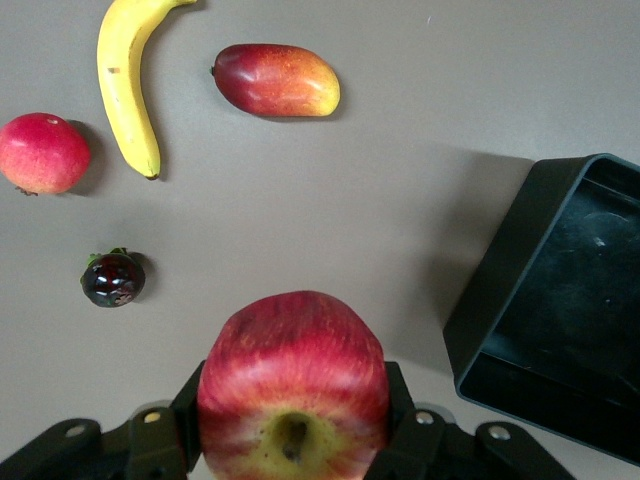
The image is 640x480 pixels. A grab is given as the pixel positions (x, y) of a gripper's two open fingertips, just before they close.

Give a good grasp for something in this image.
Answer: [[275, 36], [276, 127]]

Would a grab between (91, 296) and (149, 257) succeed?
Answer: Yes

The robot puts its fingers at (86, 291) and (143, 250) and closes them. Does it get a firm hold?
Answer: Yes

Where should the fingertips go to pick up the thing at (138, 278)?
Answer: [[99, 246], [138, 306]]

